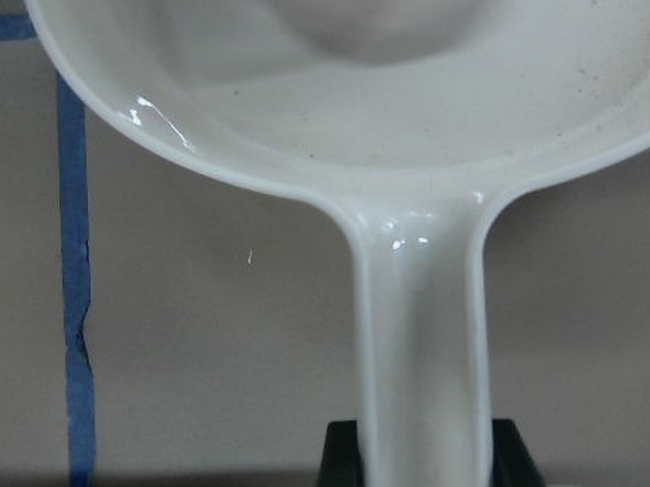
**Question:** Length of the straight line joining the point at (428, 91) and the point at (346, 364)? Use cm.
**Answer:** 9.8

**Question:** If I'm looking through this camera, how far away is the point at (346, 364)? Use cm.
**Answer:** 22.9

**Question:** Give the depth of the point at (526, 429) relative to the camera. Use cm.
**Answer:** 22.2

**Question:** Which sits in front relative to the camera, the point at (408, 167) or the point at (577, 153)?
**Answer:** point at (577, 153)

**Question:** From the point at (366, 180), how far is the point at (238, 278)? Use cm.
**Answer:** 6.1

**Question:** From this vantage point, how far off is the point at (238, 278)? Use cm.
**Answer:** 23.4

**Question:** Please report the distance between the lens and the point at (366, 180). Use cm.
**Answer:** 20.5

